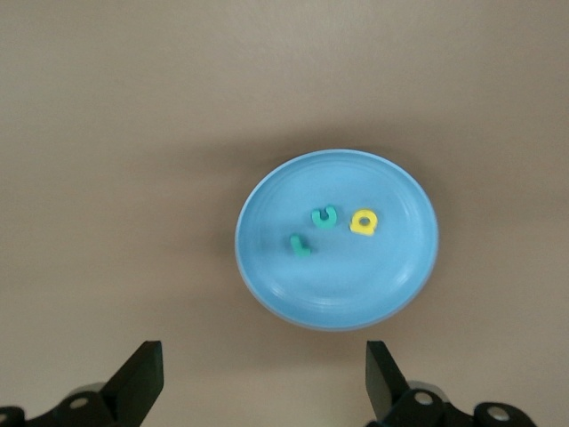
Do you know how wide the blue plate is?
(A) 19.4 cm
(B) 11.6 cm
A

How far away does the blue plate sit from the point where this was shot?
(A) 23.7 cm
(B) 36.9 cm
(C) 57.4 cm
B

